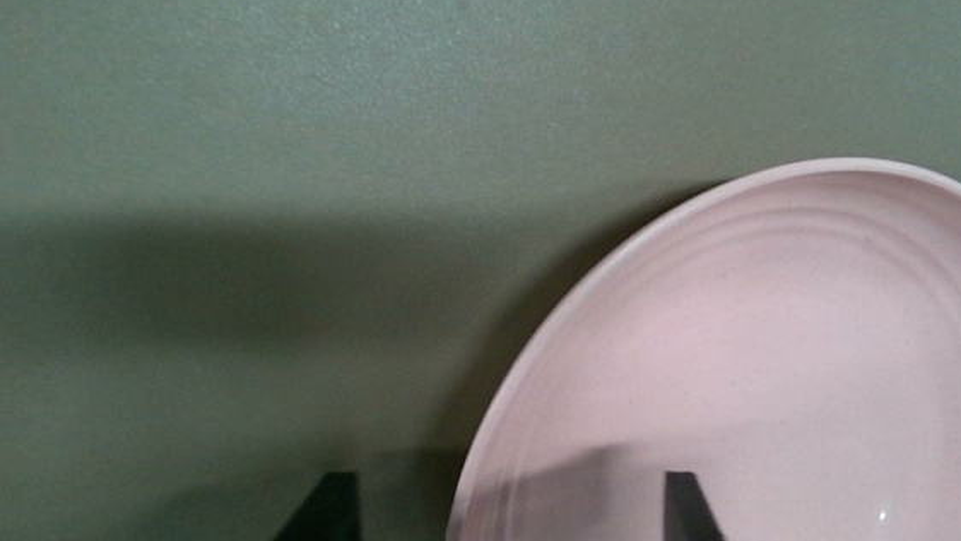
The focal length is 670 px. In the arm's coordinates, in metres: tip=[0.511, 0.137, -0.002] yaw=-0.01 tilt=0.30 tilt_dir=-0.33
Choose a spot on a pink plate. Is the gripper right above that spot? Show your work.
Pink plate: pixel (833, 338)
Going straight down, the gripper lands at: (509, 495)
Error right in the picture: about 0.099 m
Error up in the picture: about 0.029 m
Picture right, in the arm's axes = (cos(yaw), sin(yaw)) = (cos(-0.01), sin(-0.01)) = (1.000, -0.010)
Picture up, in the arm's axes = (-sin(yaw), cos(yaw)) = (0.010, 1.000)
Move = error right * picture right + error up * picture up = 0.099 * (1.000, -0.010) + 0.029 * (0.010, 1.000) = (0.099, 0.028) m
Goal = tip + move = (0.511, 0.137) + (0.099, 0.028) = (0.610, 0.165) m
Distance to move = sqrt(0.099^2 + 0.028^2) = 0.103 m
Lined up (within 0.02 m)? 0.103 >= 0.02, so no
